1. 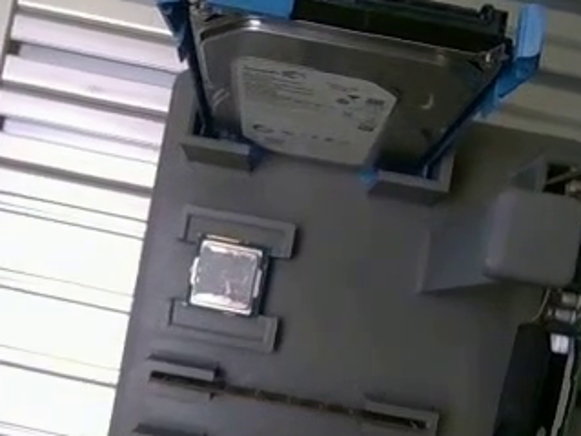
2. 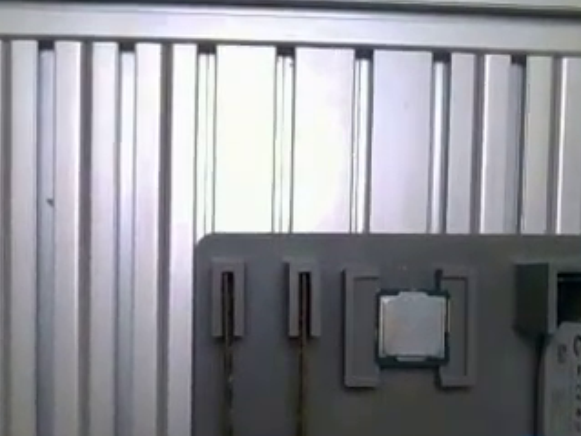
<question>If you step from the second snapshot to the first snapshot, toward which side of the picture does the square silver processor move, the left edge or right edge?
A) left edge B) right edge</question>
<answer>A) left edge</answer>
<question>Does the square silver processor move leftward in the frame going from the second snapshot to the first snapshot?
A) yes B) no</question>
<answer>A) yes</answer>
